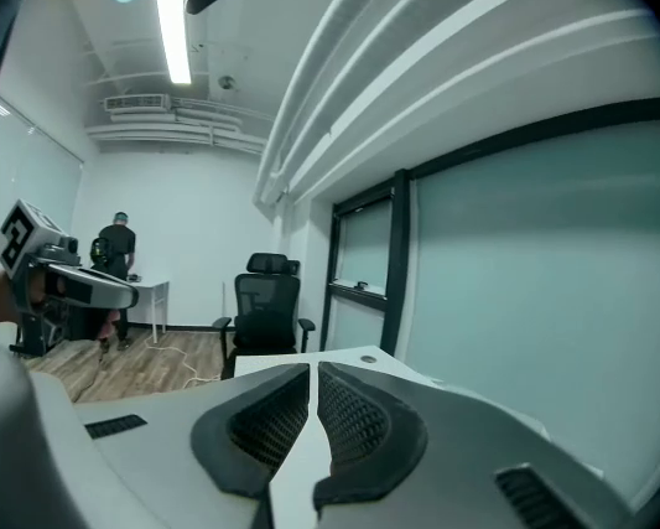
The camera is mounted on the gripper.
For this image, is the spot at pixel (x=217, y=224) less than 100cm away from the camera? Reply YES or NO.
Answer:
NO.
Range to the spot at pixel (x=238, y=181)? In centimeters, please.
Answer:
261.2cm.
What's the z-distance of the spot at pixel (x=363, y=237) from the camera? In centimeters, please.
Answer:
168.6cm.
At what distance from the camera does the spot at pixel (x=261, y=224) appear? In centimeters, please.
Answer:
282.2cm.
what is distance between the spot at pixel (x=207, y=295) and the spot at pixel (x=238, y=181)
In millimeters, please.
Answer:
1824mm.
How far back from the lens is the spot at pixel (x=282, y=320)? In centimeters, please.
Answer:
144.3cm.
